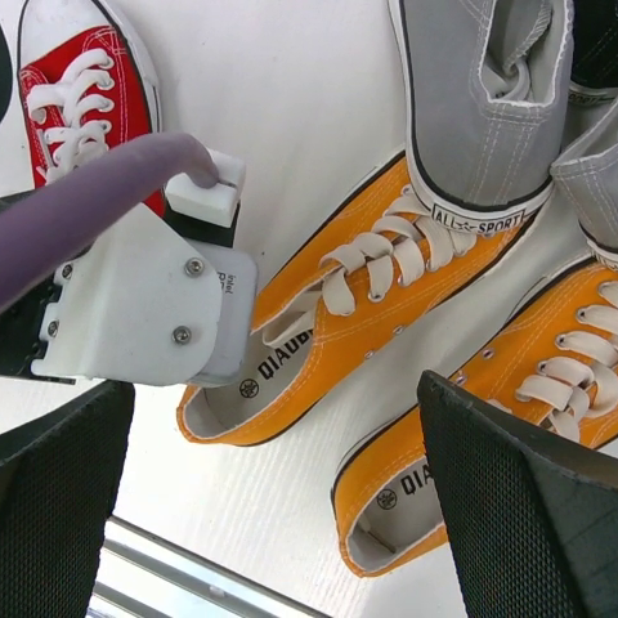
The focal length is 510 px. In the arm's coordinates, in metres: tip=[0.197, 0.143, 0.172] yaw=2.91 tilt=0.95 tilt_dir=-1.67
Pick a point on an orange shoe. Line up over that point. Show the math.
Orange shoe: at (595, 353)
Going straight down, the gripper lands at: (312, 368)
Error right in the image ≈ 0.132 m
Error up in the image ≈ 0.006 m
Image right, in the arm's axes = (cos(yaw), sin(yaw)) = (cos(2.91), sin(2.91)) = (-0.973, 0.230)
Image up, in the arm's axes = (-sin(yaw), cos(yaw)) = (-0.230, -0.973)
Move = error right × image right + error up × image up = 0.132 × (-0.973, 0.230) + 0.006 × (-0.230, -0.973) = (-0.130, 0.025) m
New position = tip + move = (0.197, 0.143) + (-0.130, 0.025) = (0.067, 0.168) m
Length of the move = √((-0.130)² + 0.025²) = 0.132 m
Lined up before the move (within 0.02 m)? 0.132 ≥ 0.02, so no
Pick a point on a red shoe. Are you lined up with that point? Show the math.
Red shoe: at (89, 83)
Going straight down, the gripper lands at: (312, 368)
Error right in the image ≈ -0.142 m
Error up in the image ≈ 0.177 m
Image right, in the arm's axes = (cos(yaw), sin(yaw)) = (cos(2.91), sin(2.91)) = (-0.973, 0.230)
Image up, in the arm's axes = (-sin(yaw), cos(yaw)) = (-0.230, -0.973)
Move = error right × image right + error up × image up = -0.142 × (-0.973, 0.230) + 0.177 × (-0.230, -0.973) = (0.097, -0.205) m
New position = tip + move = (0.197, 0.143) + (0.097, -0.205) = (0.294, -0.062) m
Length of the move = √(0.097² + (-0.205)²) = 0.227 m
Lined up (within 0.02 m)? 0.227 ≥ 0.02, so no
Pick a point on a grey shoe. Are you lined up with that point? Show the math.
Grey shoe: at (486, 63)
Going straight down, the gripper lands at: (312, 368)
Error right in the image ≈ 0.083 m
Error up in the image ≈ 0.140 m
Image right, in the arm's axes = (cos(yaw), sin(yaw)) = (cos(2.91), sin(2.91)) = (-0.973, 0.230)
Image up, in the arm's axes = (-sin(yaw), cos(yaw)) = (-0.230, -0.973)
Move = error right × image right + error up × image up = 0.083 × (-0.973, 0.230) + 0.140 × (-0.230, -0.973) = (-0.113, -0.117) m
New position = tip + move = (0.197, 0.143) + (-0.113, -0.117) = (0.084, 0.026) m
Length of the move = √((-0.113)² + (-0.117)²) = 0.163 m
Lined up (within 0.02 m)? 0.163 ≥ 0.02, so no
